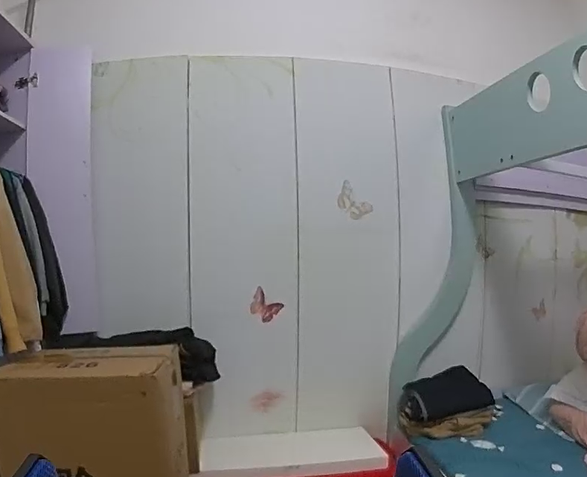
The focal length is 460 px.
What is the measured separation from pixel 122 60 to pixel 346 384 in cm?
154.2

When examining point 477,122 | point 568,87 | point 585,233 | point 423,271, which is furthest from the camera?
point 585,233

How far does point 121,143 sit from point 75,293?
586 mm

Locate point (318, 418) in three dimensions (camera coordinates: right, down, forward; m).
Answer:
(0.107, 0.688, 1.685)

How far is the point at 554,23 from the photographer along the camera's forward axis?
2.026 metres

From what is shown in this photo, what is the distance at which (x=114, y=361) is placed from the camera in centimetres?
102.1

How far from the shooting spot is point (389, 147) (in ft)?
5.860

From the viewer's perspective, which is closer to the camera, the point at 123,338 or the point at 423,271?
the point at 123,338

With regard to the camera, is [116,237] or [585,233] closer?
[116,237]

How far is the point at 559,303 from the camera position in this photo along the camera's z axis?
6.141ft

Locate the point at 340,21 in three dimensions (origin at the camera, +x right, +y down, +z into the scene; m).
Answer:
(0.225, -0.932, 1.805)

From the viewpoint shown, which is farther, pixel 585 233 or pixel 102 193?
pixel 585 233

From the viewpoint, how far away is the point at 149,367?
3.119 ft

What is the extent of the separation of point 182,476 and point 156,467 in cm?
19.5

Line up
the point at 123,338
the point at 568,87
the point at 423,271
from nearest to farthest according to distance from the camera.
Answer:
the point at 568,87, the point at 123,338, the point at 423,271

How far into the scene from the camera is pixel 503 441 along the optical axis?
4.509 ft

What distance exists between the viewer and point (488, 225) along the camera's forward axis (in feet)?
6.004

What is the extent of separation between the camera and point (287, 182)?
1.714 metres

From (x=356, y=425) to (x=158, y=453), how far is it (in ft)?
3.363

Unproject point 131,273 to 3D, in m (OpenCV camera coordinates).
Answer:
(-0.587, 0.117, 1.599)

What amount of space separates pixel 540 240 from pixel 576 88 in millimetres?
1003

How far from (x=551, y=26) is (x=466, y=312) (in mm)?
1656

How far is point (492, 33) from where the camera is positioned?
6.347 ft
